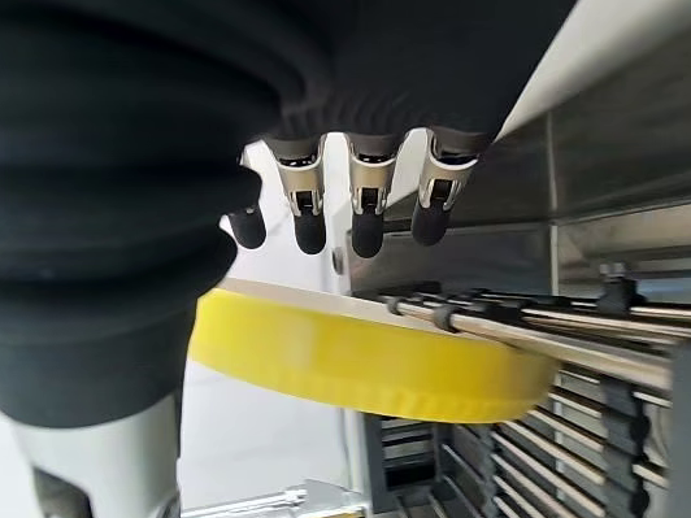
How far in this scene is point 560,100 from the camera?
0.144 metres

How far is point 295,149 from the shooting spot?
0.130 m

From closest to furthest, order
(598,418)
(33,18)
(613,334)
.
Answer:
(33,18) → (613,334) → (598,418)

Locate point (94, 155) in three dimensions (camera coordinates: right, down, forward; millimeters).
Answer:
(-27, -11, 44)

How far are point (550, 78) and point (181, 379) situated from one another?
0.140 m

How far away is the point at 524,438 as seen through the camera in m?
0.246

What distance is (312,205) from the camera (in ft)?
0.561

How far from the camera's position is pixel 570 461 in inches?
7.59

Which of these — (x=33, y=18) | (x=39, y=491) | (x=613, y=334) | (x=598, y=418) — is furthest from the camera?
(x=598, y=418)

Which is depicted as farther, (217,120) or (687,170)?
(687,170)

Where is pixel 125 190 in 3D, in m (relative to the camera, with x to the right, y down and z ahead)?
(-0.025, -0.008, 0.046)

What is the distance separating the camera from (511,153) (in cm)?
19.9

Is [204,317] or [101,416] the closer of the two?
[101,416]

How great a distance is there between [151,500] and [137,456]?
0.42 inches

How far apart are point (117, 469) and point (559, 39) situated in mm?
160

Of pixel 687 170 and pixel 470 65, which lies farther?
pixel 687 170

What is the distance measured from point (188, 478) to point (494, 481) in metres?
0.457

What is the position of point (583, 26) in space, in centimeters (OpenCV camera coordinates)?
(6.6, -6.4, 12.4)

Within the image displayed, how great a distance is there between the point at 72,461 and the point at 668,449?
0.109 meters

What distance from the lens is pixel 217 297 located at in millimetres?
166

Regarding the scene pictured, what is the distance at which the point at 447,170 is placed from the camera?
0.141 m

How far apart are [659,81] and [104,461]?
16.1cm

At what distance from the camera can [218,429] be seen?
556mm
